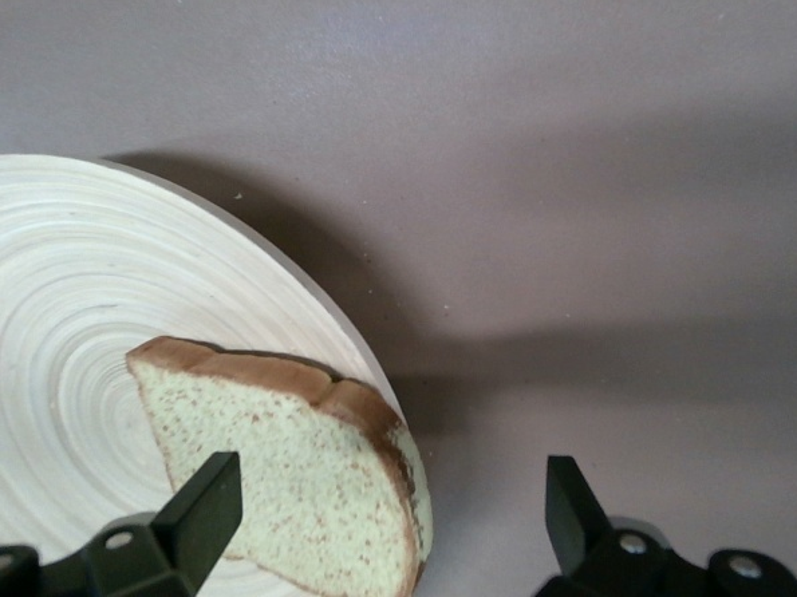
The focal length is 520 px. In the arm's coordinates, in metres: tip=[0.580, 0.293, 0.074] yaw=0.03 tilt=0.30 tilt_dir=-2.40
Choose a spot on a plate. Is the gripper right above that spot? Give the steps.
Plate: pixel (117, 259)
Where the gripper would land: (447, 353)
Error right in the image ~ -0.148 m
Error up in the image ~ 0.045 m
Image right, in the arm's axes = (cos(yaw), sin(yaw)) = (cos(0.03), sin(0.03)) = (1.000, 0.030)
Image up, in the arm's axes = (-sin(yaw), cos(yaw)) = (-0.030, 1.000)
Move = error right * image right + error up * image up = -0.148 * (1.000, 0.030) + 0.045 * (-0.030, 1.000) = (-0.149, 0.041) m
New position = tip + move = (0.580, 0.293) + (-0.149, 0.041) = (0.431, 0.334) m
Length of the move = sqrt((-0.149)**2 + 0.041**2) = 0.155 m
Lined up (within 0.02 m)? 0.155 >= 0.02, so no
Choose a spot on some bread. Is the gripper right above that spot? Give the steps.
Bread: pixel (338, 509)
Where the gripper would land: (447, 353)
Error right in the image ~ -0.038 m
Error up in the image ~ -0.051 m
Image right, in the arm's axes = (cos(yaw), sin(yaw)) = (cos(0.03), sin(0.03)) = (1.000, 0.030)
Image up, in the arm's axes = (-sin(yaw), cos(yaw)) = (-0.030, 1.000)
Move = error right * image right + error up * image up = -0.038 * (1.000, 0.030) + (-0.051) * (-0.030, 1.000) = (-0.036, -0.052) m
New position = tip + move = (0.580, 0.293) + (-0.036, -0.052) = (0.544, 0.241) m
Length of the move = sqrt((-0.036)**2 + (-0.052)**2) = 0.063 m
Lined up (within 0.02 m)? 0.063 >= 0.02, so no
